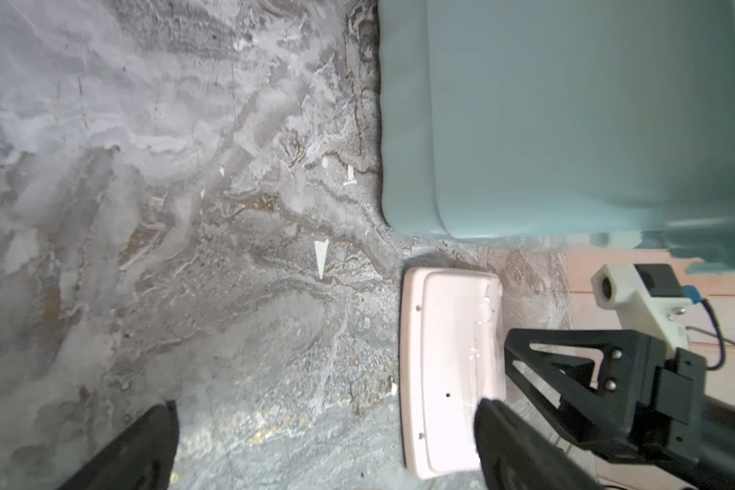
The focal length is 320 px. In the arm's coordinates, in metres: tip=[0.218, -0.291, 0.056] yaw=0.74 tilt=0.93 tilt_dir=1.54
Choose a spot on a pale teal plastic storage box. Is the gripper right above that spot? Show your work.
Pale teal plastic storage box: at (582, 72)
Going straight down, the gripper lands at: (251, 380)
Gap right in the image ≈ 0.064 m
Gap up in the image ≈ 0.103 m
Image right, in the arm's axes = (cos(yaw), sin(yaw)) = (cos(0.74), sin(0.74)) = (0.738, 0.674)
Image up, in the arm's axes = (-sin(yaw), cos(yaw)) = (-0.674, 0.738)
Move = gap right × image right + gap up × image up = 0.064 × (0.738, 0.674) + 0.103 × (-0.674, 0.738) = (-0.022, 0.119) m
Target = tip + move = (0.218, -0.291) + (-0.022, 0.119) = (0.196, -0.172) m
Length of the move = √((-0.022)² + 0.119²) = 0.121 m
Lined up (within 0.02 m)? 0.121 ≥ 0.02, so no
